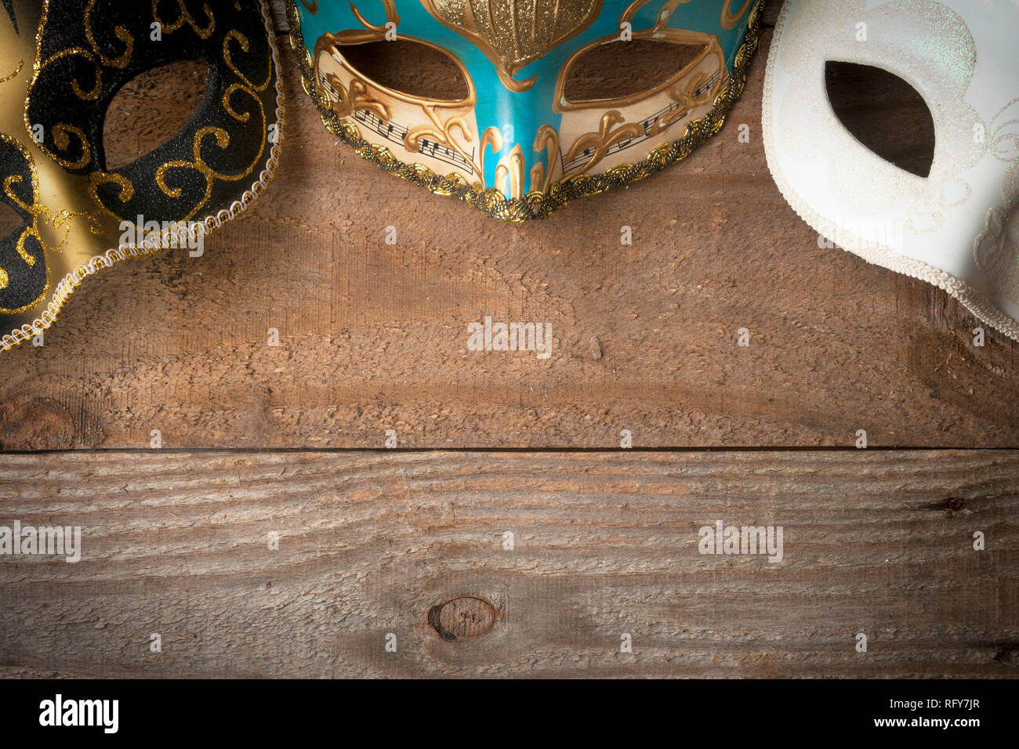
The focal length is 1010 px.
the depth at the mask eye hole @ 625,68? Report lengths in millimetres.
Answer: About 346 millimetres
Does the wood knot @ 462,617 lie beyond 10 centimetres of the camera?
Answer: Yes
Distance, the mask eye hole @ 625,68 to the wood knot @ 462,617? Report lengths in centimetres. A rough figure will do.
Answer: About 20 centimetres
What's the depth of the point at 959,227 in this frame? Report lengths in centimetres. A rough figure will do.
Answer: About 32 centimetres
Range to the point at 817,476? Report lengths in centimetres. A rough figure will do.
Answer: About 35 centimetres
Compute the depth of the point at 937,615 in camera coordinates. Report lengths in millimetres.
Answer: About 343 millimetres
